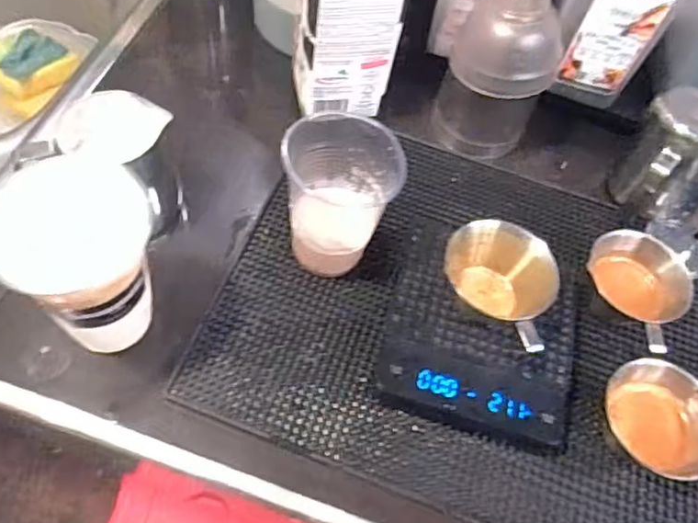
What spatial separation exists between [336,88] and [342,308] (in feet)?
0.638

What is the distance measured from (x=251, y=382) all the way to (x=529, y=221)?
27.1 cm

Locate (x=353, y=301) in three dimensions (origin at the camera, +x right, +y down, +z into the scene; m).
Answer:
(0.003, 0.030, 0.471)

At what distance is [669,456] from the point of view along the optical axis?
412 millimetres

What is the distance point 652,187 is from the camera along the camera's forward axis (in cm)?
51.3

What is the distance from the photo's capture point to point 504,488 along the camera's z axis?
0.416 metres

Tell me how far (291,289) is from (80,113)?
203 millimetres

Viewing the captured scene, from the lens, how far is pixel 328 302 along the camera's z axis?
46.9 cm

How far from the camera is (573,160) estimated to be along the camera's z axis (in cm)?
63.8

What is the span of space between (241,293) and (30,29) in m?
0.479

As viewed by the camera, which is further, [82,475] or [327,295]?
[82,475]

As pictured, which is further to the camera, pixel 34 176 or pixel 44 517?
pixel 44 517

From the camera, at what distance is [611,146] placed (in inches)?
24.18

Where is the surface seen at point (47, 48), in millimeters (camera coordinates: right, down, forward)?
(-345, -243, 682)

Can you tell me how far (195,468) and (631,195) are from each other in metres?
0.406

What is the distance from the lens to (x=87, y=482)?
1203 millimetres

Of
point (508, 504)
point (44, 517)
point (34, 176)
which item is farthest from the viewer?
point (44, 517)

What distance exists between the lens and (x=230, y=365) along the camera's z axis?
1.423 ft

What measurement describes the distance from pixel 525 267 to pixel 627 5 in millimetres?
242

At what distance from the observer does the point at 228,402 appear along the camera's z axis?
0.422 meters

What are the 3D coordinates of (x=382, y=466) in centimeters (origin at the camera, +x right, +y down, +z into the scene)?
(2.2, 13.5, 41.5)

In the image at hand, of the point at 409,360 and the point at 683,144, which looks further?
the point at 683,144

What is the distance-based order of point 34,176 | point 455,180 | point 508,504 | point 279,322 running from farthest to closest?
point 455,180 → point 279,322 → point 508,504 → point 34,176
